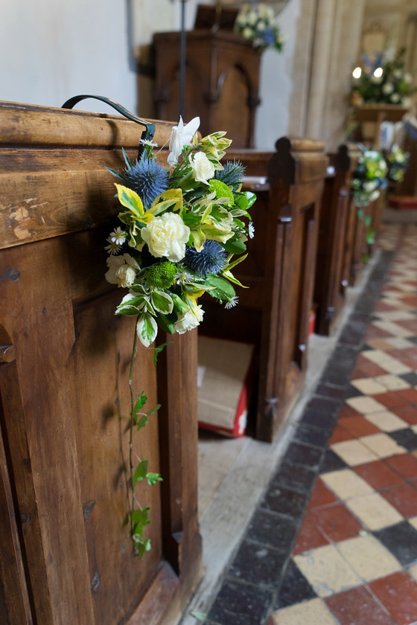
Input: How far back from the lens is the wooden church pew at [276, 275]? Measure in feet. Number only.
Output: 6.7
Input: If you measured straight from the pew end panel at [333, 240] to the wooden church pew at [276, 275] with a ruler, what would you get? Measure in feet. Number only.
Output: 3.6
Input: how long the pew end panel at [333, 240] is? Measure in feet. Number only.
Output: 2.9
